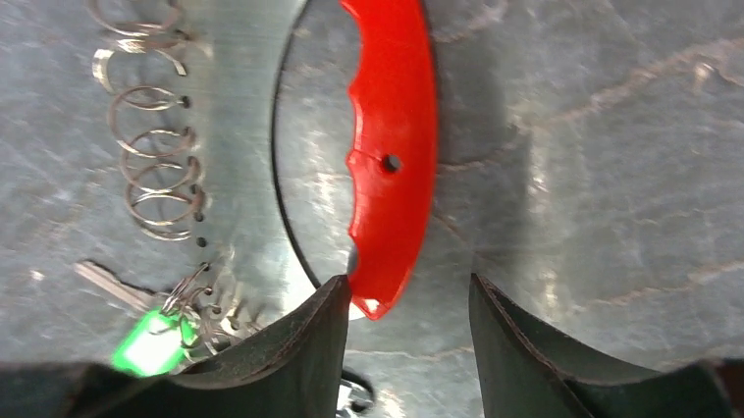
Query: Name the horizontal side of the gripper, as seen in the picture, where the green tag is. Format: JSON
Result: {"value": "left"}
Query: If we want the gripper farther from the key, do we nudge it right or left? Format: JSON
Result: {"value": "right"}
